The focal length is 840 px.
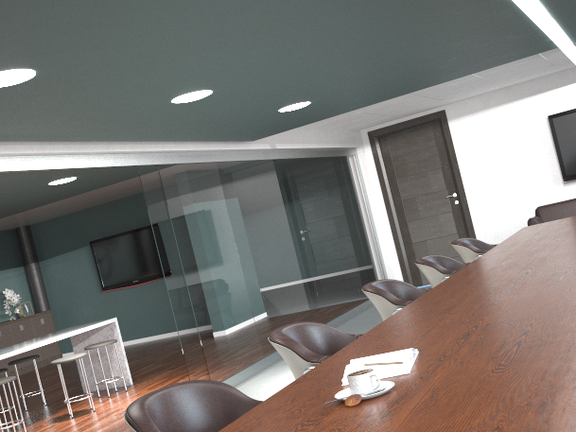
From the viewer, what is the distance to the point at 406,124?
35.8 ft

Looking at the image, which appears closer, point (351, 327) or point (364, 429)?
point (364, 429)

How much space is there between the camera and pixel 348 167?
35.0 ft

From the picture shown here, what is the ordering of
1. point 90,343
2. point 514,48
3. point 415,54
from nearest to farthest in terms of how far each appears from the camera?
point 415,54, point 514,48, point 90,343

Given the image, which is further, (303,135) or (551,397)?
(303,135)

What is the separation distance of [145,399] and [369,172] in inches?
351

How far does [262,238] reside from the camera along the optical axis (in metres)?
7.92

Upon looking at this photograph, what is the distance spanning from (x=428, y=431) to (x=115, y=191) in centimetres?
1018

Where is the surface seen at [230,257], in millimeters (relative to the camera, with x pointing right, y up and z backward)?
(-501, -362, -7251)

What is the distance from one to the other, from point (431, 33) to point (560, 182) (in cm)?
592

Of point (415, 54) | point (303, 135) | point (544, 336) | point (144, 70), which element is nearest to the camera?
point (544, 336)

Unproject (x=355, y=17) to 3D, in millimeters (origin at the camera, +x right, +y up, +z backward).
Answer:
(313, 932, -4010)

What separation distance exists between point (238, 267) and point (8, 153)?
2892 mm

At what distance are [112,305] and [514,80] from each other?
22.3 feet

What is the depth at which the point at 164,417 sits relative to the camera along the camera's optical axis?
2.42 meters

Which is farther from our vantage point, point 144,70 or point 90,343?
point 90,343

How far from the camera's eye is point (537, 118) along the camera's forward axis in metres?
10.3

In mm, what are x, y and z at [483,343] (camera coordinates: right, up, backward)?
(532, -349, -2314)

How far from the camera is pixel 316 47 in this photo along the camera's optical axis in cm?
446

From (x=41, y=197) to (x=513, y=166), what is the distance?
5681 millimetres

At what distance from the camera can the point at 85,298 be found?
13.1 metres

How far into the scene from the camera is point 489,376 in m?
1.90

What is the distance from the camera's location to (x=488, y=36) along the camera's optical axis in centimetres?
548
